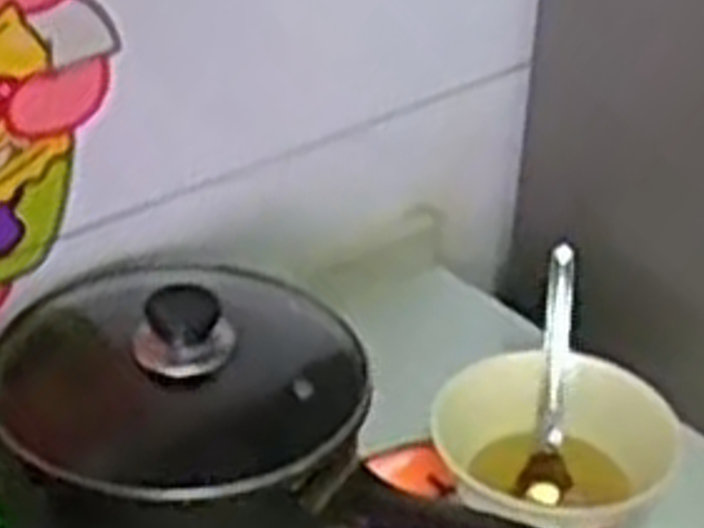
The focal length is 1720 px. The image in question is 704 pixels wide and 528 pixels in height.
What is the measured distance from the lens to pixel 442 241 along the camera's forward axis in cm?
111.5

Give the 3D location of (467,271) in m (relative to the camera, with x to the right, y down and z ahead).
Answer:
(0.076, 0.005, 1.128)

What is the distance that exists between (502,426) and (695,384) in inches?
10.14

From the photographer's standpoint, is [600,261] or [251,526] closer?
[251,526]

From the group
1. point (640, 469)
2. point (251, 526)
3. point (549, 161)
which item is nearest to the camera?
point (251, 526)

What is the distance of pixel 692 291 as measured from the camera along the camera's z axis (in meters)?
1.085

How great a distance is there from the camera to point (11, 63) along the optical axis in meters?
0.841

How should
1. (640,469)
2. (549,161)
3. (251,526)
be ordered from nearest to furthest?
(251,526) → (640,469) → (549,161)

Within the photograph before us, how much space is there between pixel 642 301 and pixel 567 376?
0.693 feet

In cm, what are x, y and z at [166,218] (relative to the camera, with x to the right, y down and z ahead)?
(-11.0, -2.7, 103.9)

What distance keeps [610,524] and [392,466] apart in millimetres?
156

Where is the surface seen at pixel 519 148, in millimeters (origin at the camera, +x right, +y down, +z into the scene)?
(107, -73, 1089)

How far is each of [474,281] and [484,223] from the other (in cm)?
4.4

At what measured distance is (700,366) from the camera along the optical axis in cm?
112.5

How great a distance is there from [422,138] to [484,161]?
44 mm

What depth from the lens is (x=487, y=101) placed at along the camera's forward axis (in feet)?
3.548

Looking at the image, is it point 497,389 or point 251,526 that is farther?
point 497,389

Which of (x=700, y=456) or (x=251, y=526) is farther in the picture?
(x=700, y=456)

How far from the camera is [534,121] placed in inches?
42.16

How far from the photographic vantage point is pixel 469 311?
1.062 metres

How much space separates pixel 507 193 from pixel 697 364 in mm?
171

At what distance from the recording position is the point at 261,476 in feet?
2.641

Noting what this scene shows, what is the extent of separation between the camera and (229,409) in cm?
83.7
